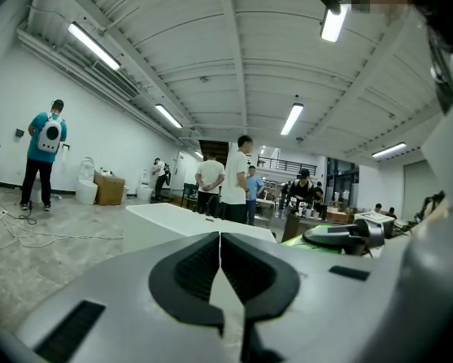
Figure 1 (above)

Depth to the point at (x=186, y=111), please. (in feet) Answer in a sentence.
Its depth is about 10.0 feet.

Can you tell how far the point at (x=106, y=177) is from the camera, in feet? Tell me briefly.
Approximately 6.4 feet.

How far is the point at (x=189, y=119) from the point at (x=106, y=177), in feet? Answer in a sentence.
My estimate is 8.9 feet.

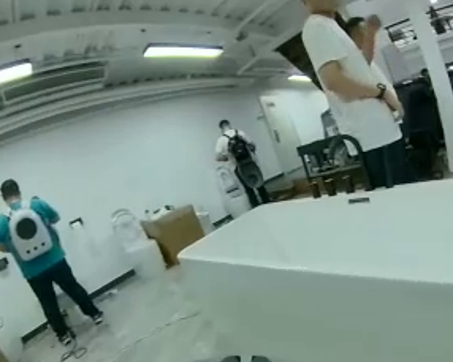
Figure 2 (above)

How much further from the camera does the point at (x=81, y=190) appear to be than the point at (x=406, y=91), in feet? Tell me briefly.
2.1 feet farther.

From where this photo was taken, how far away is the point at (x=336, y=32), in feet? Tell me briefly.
Looks like 3.1 feet.

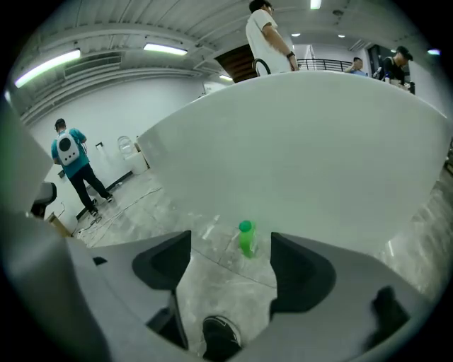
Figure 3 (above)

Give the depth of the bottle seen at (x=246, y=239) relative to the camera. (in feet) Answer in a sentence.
The depth is 1.0 feet.

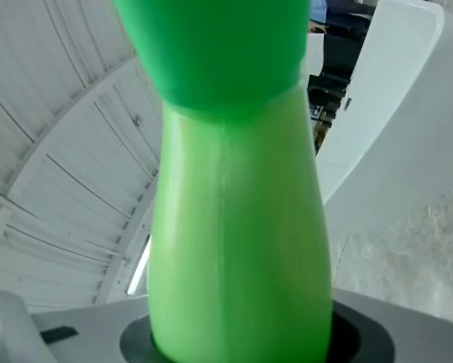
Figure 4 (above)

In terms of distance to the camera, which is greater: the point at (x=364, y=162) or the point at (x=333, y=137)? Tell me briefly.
Looks like the point at (x=333, y=137).

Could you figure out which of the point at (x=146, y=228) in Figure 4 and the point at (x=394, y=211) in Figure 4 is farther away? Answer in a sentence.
It's the point at (x=146, y=228) in Figure 4.

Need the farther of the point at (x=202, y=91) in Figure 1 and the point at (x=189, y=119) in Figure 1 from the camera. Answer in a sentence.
That's the point at (x=189, y=119) in Figure 1.

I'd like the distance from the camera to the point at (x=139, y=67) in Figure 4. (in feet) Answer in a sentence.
I'd say 6.7 feet.

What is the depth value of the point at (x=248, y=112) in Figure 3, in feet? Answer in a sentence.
The depth is 0.7 feet.

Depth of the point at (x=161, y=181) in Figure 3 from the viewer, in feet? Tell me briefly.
Roughly 2.3 feet.

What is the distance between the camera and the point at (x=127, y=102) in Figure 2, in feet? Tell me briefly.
Maybe 12.5 feet.

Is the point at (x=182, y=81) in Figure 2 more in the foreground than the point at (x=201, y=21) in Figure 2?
No

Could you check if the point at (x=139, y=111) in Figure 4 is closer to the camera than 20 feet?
Yes

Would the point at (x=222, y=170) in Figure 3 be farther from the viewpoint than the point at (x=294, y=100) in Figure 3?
Yes

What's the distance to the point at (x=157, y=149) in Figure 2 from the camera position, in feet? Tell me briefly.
Somewhere near 13.1 feet.

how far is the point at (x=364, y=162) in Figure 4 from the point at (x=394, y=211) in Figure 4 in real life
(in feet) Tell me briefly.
approx 1.7 feet

